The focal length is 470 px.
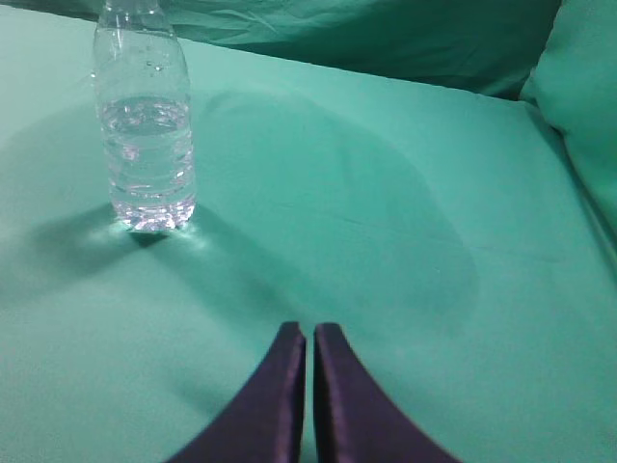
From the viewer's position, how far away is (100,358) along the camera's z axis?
26.4cm

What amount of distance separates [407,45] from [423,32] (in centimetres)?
2.8

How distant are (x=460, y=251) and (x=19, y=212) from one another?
13.11 inches

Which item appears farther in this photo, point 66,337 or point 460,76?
point 460,76

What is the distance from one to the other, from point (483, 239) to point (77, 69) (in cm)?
48.9

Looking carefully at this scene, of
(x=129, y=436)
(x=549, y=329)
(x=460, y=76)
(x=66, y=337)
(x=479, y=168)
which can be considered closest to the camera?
(x=129, y=436)

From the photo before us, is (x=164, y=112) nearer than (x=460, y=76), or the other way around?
(x=164, y=112)

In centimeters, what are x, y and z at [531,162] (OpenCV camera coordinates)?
(23.3, -5.5, 50.1)

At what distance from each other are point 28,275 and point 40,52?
402 millimetres

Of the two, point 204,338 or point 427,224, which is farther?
point 427,224

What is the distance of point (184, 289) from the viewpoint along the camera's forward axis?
30.9 cm

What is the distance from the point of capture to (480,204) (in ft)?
1.40

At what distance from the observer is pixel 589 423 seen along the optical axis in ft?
0.86

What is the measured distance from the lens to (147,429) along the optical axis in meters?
0.23

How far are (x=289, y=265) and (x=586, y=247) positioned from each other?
0.25 m

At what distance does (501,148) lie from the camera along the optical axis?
521 millimetres

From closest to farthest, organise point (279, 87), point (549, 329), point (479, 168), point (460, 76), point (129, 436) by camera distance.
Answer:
point (129, 436)
point (549, 329)
point (479, 168)
point (279, 87)
point (460, 76)

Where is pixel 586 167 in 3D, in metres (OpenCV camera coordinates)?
(0.270, -0.046, 0.466)

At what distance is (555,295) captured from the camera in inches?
13.44

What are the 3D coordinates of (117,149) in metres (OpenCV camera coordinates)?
(-0.121, -0.041, 0.298)

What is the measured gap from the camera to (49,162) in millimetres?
406

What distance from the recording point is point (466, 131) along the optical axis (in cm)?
54.6

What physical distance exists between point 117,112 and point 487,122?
0.44m
